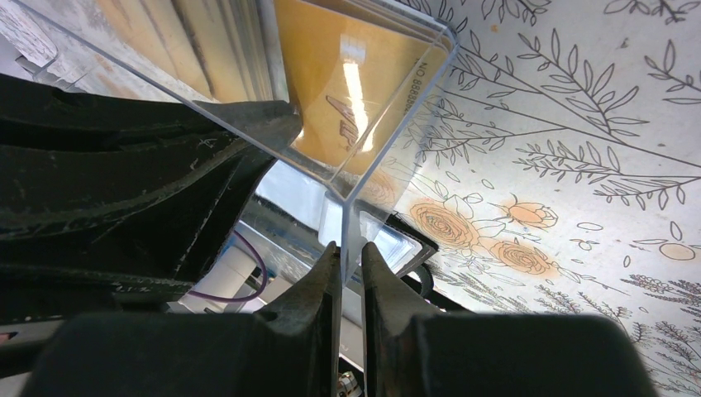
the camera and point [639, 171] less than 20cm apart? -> Yes.
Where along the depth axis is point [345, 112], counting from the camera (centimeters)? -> Around 14.1cm.
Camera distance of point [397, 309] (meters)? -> Around 0.078m.
